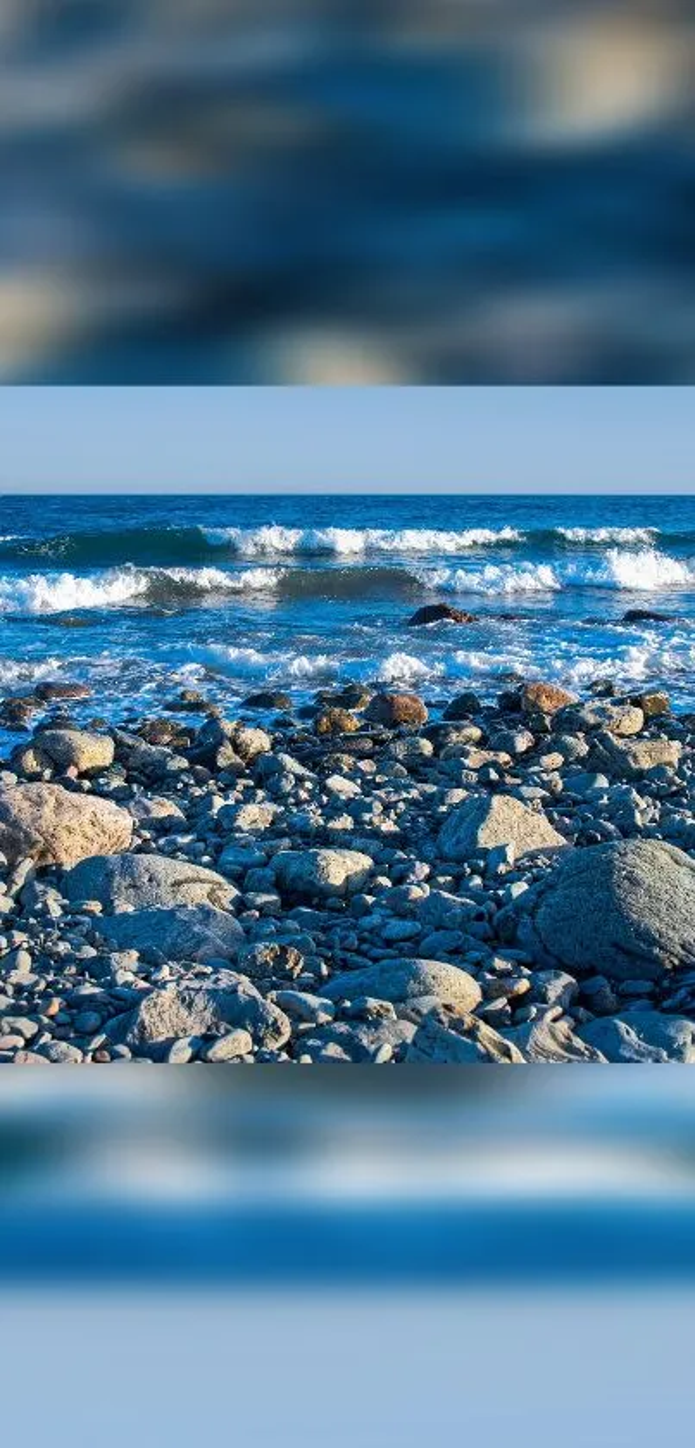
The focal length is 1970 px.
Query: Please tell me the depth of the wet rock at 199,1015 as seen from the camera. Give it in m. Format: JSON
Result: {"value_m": 4.95}
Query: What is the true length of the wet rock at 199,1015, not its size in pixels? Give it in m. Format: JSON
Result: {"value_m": 0.44}
